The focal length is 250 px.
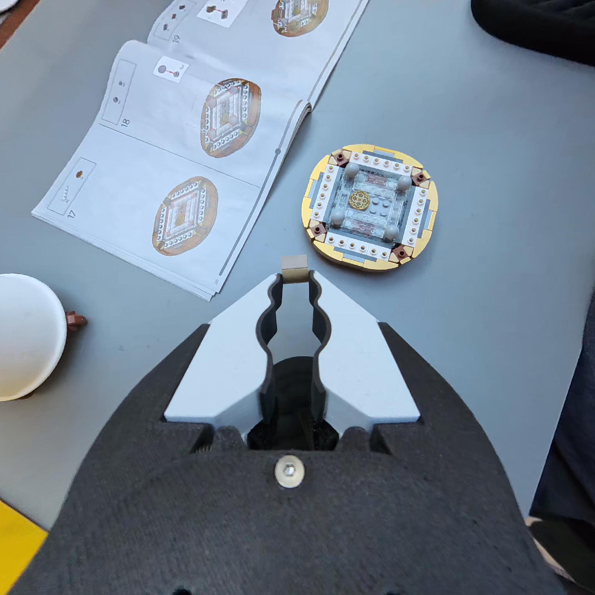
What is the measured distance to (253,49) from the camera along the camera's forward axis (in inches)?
9.30

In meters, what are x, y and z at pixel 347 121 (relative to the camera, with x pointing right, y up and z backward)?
(0.045, 0.156, -0.222)

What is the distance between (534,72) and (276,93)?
0.23m

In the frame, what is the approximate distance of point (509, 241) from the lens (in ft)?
0.66

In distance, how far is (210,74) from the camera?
0.22 m

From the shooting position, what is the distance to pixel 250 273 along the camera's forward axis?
0.20 meters

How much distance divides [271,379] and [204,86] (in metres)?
0.26

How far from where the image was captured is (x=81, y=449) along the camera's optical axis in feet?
0.60

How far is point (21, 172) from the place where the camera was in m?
0.22

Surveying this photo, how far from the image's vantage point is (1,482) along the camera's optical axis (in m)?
0.18

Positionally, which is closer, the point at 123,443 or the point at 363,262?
the point at 123,443

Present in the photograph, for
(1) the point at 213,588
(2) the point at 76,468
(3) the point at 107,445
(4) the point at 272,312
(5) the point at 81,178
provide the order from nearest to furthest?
(1) the point at 213,588
(3) the point at 107,445
(4) the point at 272,312
(2) the point at 76,468
(5) the point at 81,178

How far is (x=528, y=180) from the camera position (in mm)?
208

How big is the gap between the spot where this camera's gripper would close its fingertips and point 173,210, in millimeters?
135

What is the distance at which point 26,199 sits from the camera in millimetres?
218

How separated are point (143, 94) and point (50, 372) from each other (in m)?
0.24

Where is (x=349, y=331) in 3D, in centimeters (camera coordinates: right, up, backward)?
(1.9, -1.2, -9.1)

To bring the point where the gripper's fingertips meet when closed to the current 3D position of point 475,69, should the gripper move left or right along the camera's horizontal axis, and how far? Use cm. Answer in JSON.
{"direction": "right", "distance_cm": 16.2}

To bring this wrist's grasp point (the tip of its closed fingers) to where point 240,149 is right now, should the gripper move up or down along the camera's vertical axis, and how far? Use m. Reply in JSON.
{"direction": "up", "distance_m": 0.111}

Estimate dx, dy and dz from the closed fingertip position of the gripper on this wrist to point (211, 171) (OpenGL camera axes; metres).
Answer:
(-0.074, 0.094, -0.062)

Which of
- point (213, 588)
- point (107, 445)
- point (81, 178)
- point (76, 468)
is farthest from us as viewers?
point (81, 178)

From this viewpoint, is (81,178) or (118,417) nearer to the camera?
(118,417)

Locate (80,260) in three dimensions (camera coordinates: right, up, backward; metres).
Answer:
(-0.180, 0.031, -0.207)

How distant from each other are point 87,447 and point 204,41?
1.192 ft

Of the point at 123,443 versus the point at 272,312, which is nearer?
the point at 123,443

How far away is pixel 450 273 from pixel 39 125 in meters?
0.39

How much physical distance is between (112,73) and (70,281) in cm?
18.8
